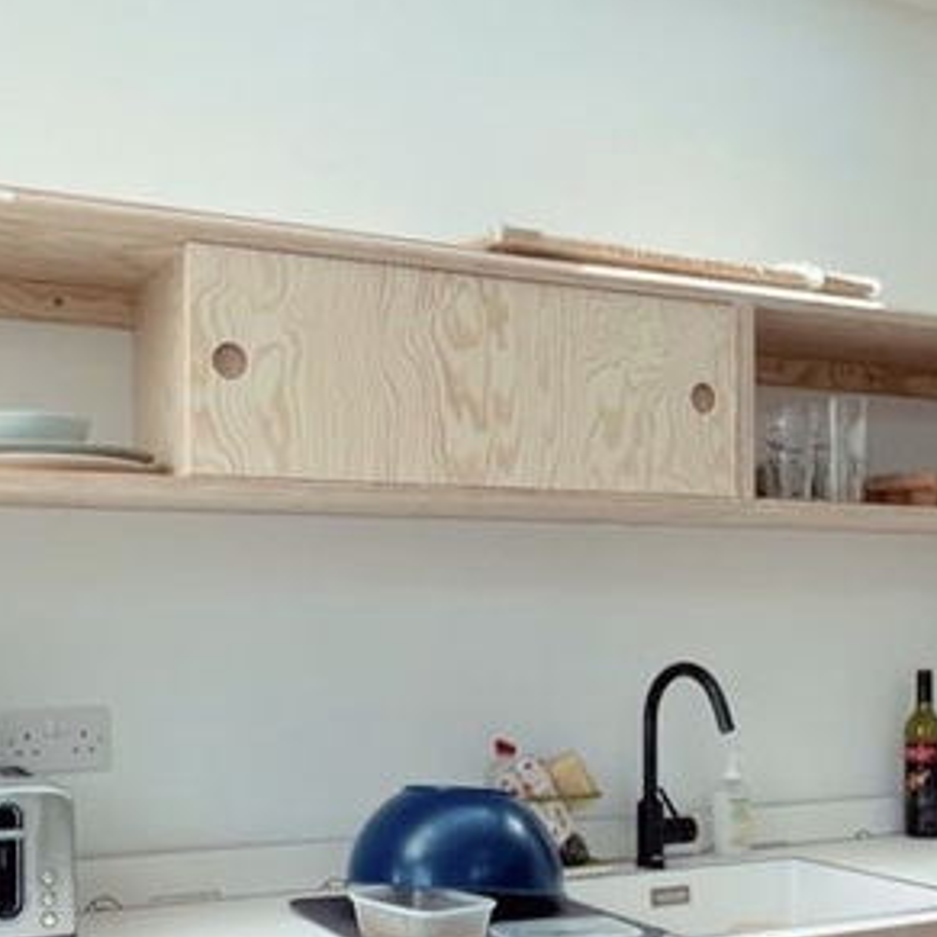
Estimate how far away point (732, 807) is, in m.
2.31
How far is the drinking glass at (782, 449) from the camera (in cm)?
222.1
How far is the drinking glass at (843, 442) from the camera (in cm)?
222.7
